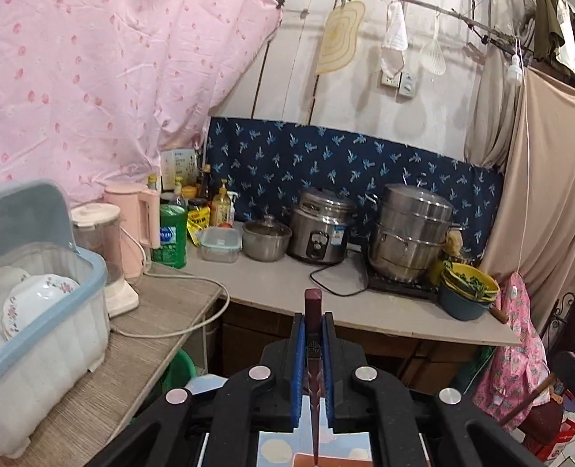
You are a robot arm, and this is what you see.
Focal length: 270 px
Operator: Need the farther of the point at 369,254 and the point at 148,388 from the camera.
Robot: The point at 369,254 lies farther out.
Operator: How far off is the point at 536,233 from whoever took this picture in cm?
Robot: I'd say 88.2 cm.
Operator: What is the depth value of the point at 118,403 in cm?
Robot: Looks like 31.4 cm.
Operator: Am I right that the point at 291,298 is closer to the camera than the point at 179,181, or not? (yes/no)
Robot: Yes
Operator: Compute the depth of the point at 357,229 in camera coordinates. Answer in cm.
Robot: Roughly 124.0 cm from the viewpoint.
